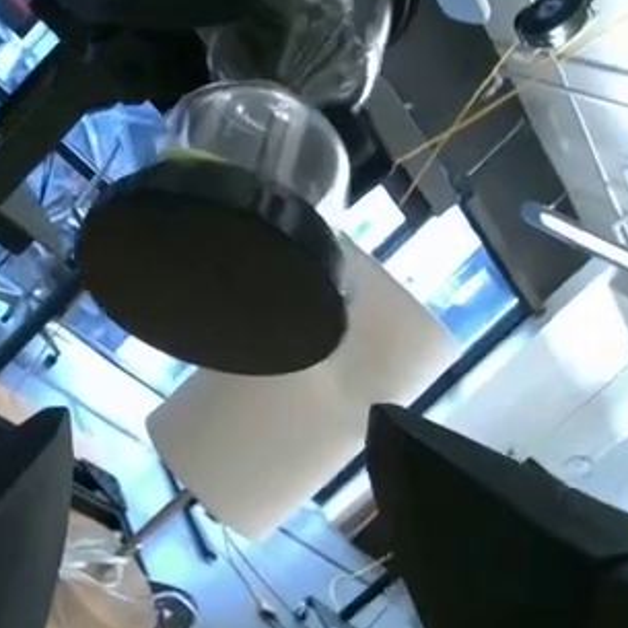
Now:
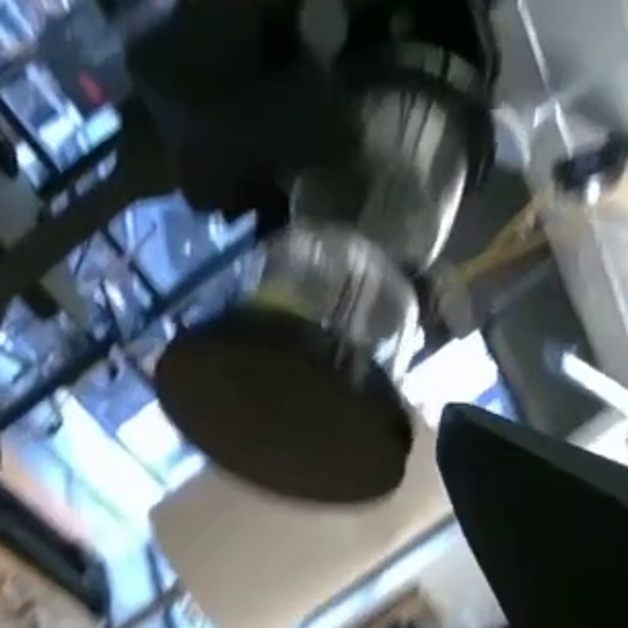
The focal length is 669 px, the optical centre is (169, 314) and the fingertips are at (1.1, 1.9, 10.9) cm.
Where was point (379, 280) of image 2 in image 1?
[302, 121]
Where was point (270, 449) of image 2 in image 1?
[205, 326]
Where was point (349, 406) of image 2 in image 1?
[285, 258]
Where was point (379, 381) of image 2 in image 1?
[313, 223]
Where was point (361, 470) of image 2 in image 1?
[310, 330]
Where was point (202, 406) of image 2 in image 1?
[129, 287]
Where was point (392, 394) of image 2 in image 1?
[327, 233]
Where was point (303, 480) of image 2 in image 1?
[254, 355]
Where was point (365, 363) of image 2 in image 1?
[297, 207]
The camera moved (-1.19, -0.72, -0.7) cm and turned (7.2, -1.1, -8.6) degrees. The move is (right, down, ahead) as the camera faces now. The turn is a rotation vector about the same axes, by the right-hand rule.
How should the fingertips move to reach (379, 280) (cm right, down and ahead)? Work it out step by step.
Match in image 1: (302, 121)
Lens distortion: small
Corrected for the turn = (302, 121) rotated by (-7.2, 1.1, 8.6) degrees = (332, 231)
Parallax in y = 231 - 280 = -49 px
Pixels from centre = 231 - 314 = -83 px
Depth = (focal length * move down - pixels from centre * move ahead) / parallax = (669 * (-0.72) - (-83) * (-0.7)) / (-49) = (-481.68 - 58.1) / (-49) = -539.78 / (-49) = 11.0 cm
Right of the camera = (x - centre x) * depth / focal length = (379 - 169) * 11.0 / 669 = 3.5 cm
Down from the camera = (y - centre y) * depth / focal length = (280 - 314) * 11.0 / 669 = -0.6 cm
Offset = (right, down, depth) - fingertips = (3.5, -0.6, 11.0) - (1.1, 1.9, 10.9) = (2.4, -2.5, 0.1) cm
Between the fingers? no
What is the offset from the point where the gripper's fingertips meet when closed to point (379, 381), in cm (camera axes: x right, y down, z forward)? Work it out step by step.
Match in image 1: (313, 223)
Lens distortion: small
Corrected for the turn = (313, 223) rotated by (-7.2, 1.1, 8.6) degrees = (331, 330)
Parallax in y = 330 - 381 = -51 px
Pixels from centre = 330 - 314 = 16 px
Depth = (focal length * move down - pixels from centre * move ahead) / parallax = (669 * (-0.72) - 16 * (-0.7)) / (-51) = (-481.68 - (-11.2)) / (-51) = -470.48 / (-51) = 9.2 cm
Right of the camera = (x - centre x) * depth / focal length = (379 - 169) * 9.2 / 669 = 2.9 cm
Down from the camera = (y - centre y) * depth / focal length = (381 - 314) * 9.2 / 669 = 0.9 cm
Offset = (right, down, depth) - fingertips = (2.9, 0.9, 9.2) - (1.1, 1.9, 10.9) = (1.8, -1.0, -1.7) cm
Between the fingers? maybe
